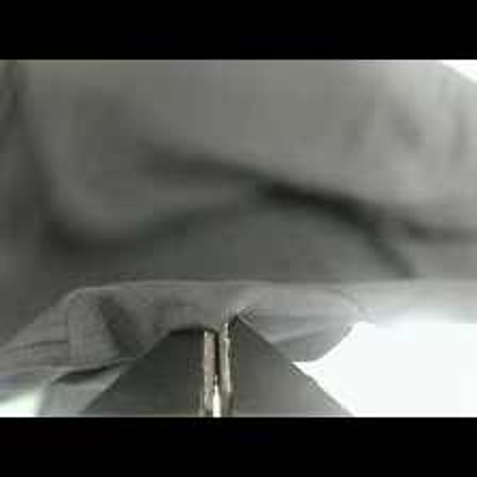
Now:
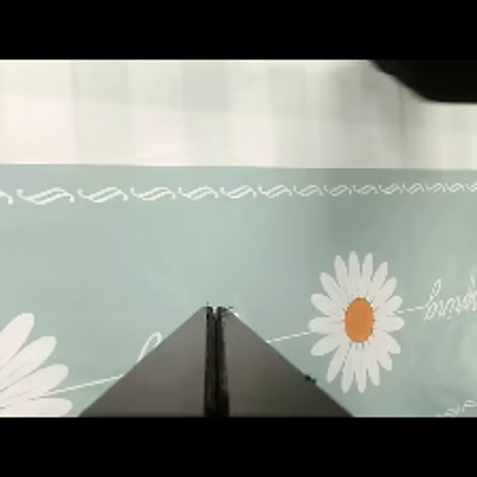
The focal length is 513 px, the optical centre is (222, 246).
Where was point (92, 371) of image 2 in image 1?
out of view
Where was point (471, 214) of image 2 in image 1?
out of view
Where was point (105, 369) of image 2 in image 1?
out of view
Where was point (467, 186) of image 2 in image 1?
out of view
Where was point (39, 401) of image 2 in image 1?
out of view
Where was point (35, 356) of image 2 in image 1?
out of view
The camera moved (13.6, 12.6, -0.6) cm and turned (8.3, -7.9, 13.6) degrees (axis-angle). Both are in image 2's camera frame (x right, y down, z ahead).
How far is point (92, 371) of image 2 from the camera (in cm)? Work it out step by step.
Same point in image 1: out of view, so can't triangulate
Depth ≈ 30.9 cm
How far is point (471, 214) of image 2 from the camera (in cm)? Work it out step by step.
Same point in image 1: out of view, so can't triangulate
Depth ≈ 54.2 cm
